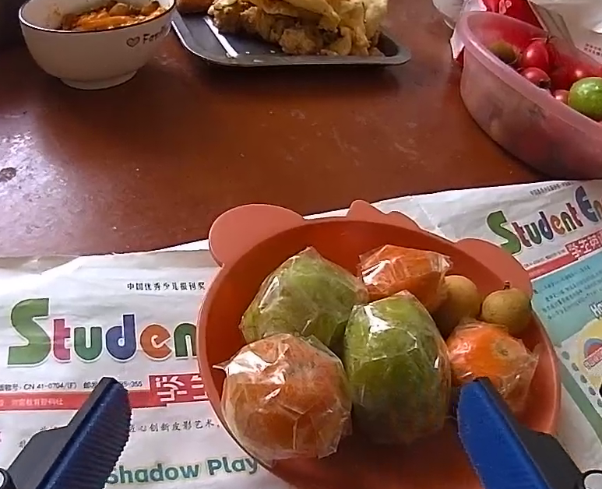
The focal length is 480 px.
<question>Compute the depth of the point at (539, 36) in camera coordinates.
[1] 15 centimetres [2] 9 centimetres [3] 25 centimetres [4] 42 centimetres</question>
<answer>4</answer>
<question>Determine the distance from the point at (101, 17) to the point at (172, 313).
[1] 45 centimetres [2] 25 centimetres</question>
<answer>2</answer>
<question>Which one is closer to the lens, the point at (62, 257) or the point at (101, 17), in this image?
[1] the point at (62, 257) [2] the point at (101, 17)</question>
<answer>1</answer>
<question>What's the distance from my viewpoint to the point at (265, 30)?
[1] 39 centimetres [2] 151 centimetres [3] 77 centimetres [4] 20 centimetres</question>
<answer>1</answer>
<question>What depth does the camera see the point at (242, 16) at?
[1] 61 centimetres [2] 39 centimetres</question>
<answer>2</answer>
